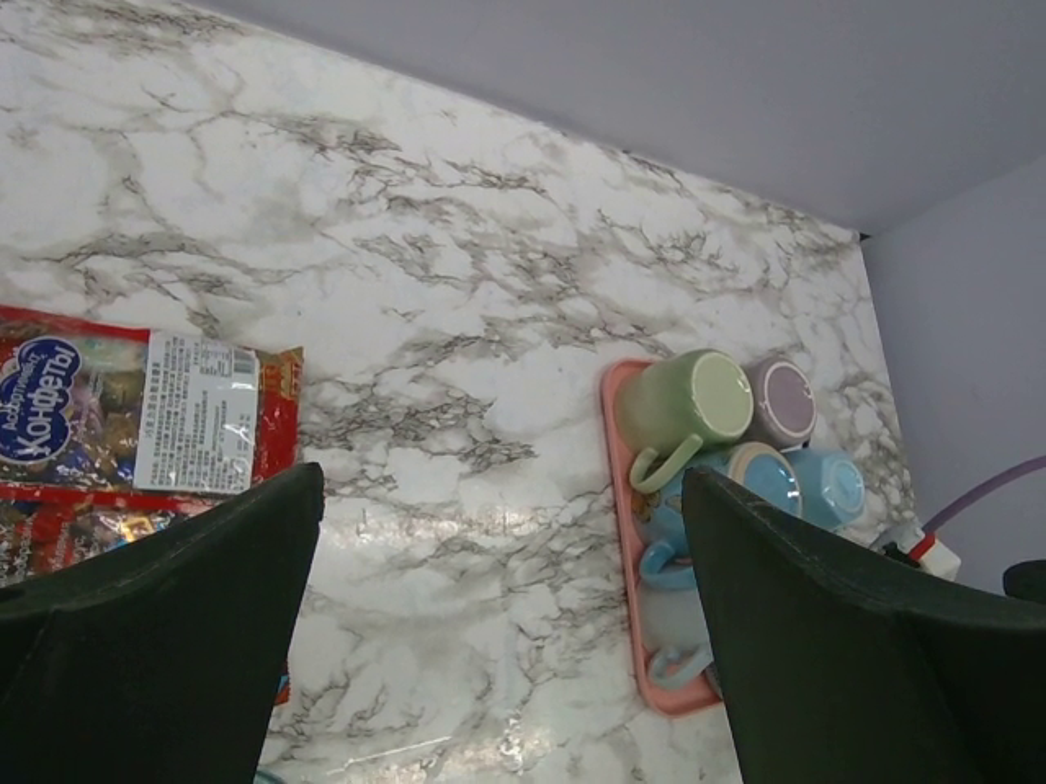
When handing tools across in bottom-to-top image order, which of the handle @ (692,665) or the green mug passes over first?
the handle
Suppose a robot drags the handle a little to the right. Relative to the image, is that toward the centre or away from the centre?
away from the centre
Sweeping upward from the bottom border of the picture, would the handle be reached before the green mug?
yes
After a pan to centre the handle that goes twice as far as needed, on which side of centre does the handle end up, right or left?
left
